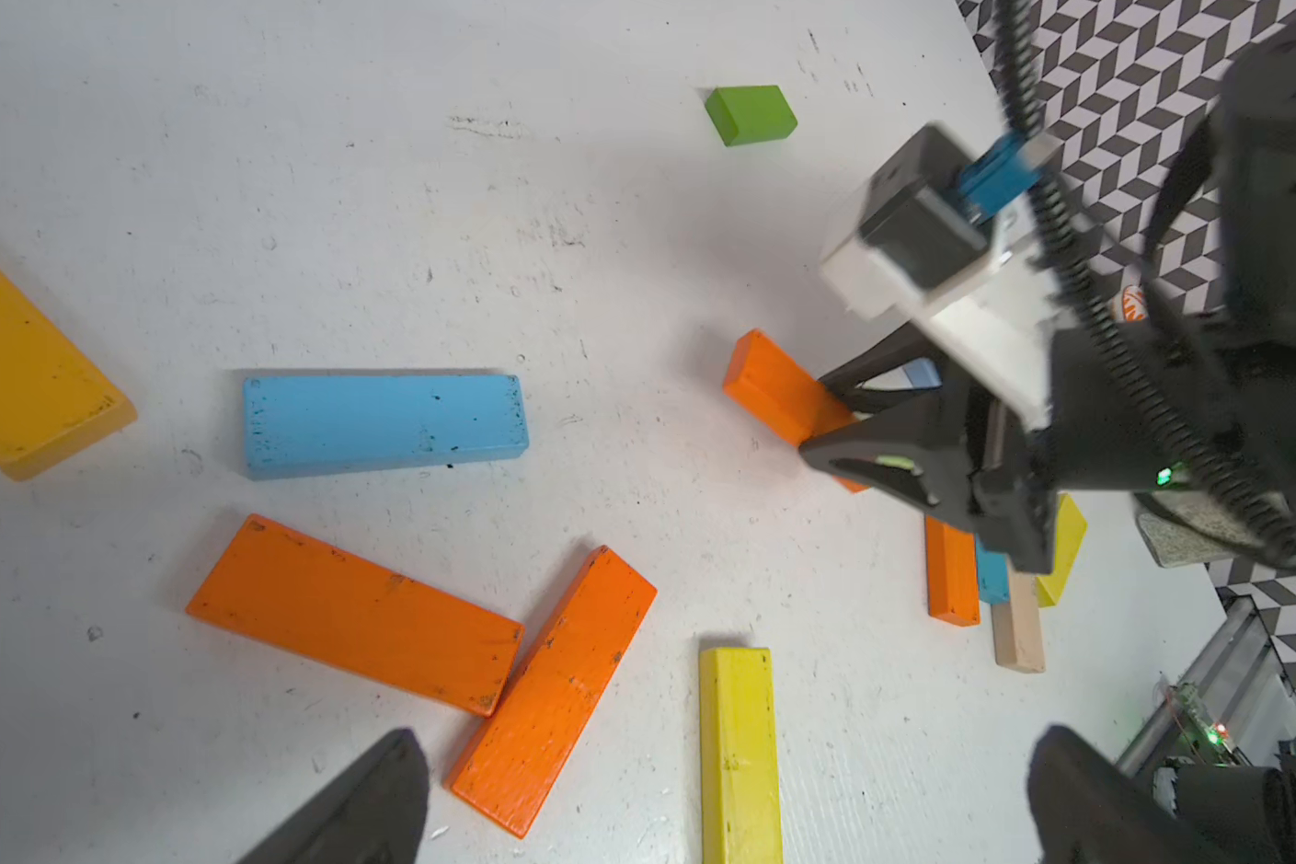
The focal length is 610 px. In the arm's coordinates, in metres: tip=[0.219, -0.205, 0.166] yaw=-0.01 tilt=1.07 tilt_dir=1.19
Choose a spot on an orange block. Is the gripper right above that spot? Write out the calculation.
Orange block: pixel (510, 764)
Where the gripper would land: (455, 744)
Offset right in the image: about 0.017 m
Offset up in the image: about -0.005 m
Image right, in the arm's axes = (cos(yaw), sin(yaw)) = (cos(-0.01), sin(-0.01)) = (1.000, -0.010)
Image up, in the arm's axes = (-sin(yaw), cos(yaw)) = (0.010, 1.000)
Move = offset right * image right + offset up * image up = 0.017 * (1.000, -0.010) + (-0.005) * (0.010, 1.000) = (0.017, -0.005) m
New position = tip + move = (0.219, -0.205) + (0.017, -0.005) = (0.236, -0.210) m
Distance to move = sqrt(0.017^2 + (-0.005)^2) = 0.018 m
Lined up (within 0.02 m)? 0.018 < 0.02, so yes
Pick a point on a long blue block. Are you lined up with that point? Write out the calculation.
Long blue block: pixel (320, 422)
Where the gripper would land: (455, 744)
Offset right in the image: about -0.063 m
Offset up in the image: about 0.088 m
Image right, in the arm's axes = (cos(yaw), sin(yaw)) = (cos(-0.01), sin(-0.01)) = (1.000, -0.010)
Image up, in the arm's axes = (-sin(yaw), cos(yaw)) = (0.010, 1.000)
Move = offset right * image right + offset up * image up = -0.063 * (1.000, -0.010) + 0.088 * (0.010, 1.000) = (-0.062, 0.089) m
New position = tip + move = (0.219, -0.205) + (-0.062, 0.089) = (0.157, -0.116) m
Distance to move = sqrt((-0.062)^2 + 0.089^2) = 0.108 m
Lined up (within 0.02 m)? 0.108 >= 0.02, so no
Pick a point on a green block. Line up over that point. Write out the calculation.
Green block: pixel (750, 112)
Where the gripper would land: (455, 744)
Offset right in the image: about 0.118 m
Offset up in the image: about 0.336 m
Image right, in the arm's axes = (cos(yaw), sin(yaw)) = (cos(-0.01), sin(-0.01)) = (1.000, -0.010)
Image up, in the arm's axes = (-sin(yaw), cos(yaw)) = (0.010, 1.000)
Move = offset right * image right + offset up * image up = 0.118 * (1.000, -0.010) + 0.336 * (0.010, 1.000) = (0.121, 0.335) m
New position = tip + move = (0.219, -0.205) + (0.121, 0.335) = (0.340, 0.130) m
Distance to move = sqrt(0.121^2 + 0.335^2) = 0.356 m
Lined up already (within 0.02 m)? 0.356 >= 0.02, so no
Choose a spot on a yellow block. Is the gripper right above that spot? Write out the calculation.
Yellow block: pixel (56, 408)
Where the gripper would land: (455, 744)
Offset right in the image: about -0.124 m
Offset up in the image: about 0.077 m
Image right, in the arm's axes = (cos(yaw), sin(yaw)) = (cos(-0.01), sin(-0.01)) = (1.000, -0.010)
Image up, in the arm's axes = (-sin(yaw), cos(yaw)) = (0.010, 1.000)
Move = offset right * image right + offset up * image up = -0.124 * (1.000, -0.010) + 0.077 * (0.010, 1.000) = (-0.123, 0.078) m
New position = tip + move = (0.219, -0.205) + (-0.123, 0.078) = (0.096, -0.127) m
Distance to move = sqrt((-0.123)^2 + 0.078^2) = 0.146 m
Lined up (within 0.02 m)? 0.146 >= 0.02, so no
